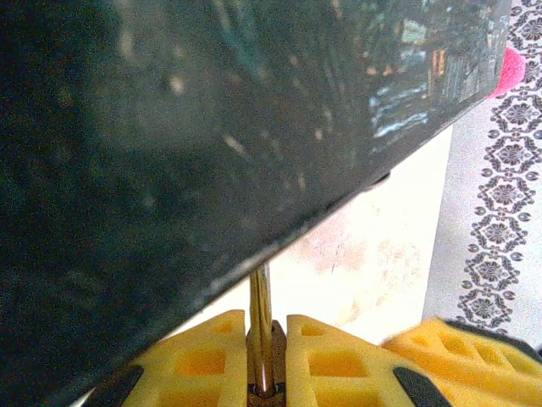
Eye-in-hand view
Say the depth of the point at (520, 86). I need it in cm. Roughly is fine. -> 48
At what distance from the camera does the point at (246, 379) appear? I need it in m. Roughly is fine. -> 0.06
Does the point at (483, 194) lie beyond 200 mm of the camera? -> yes
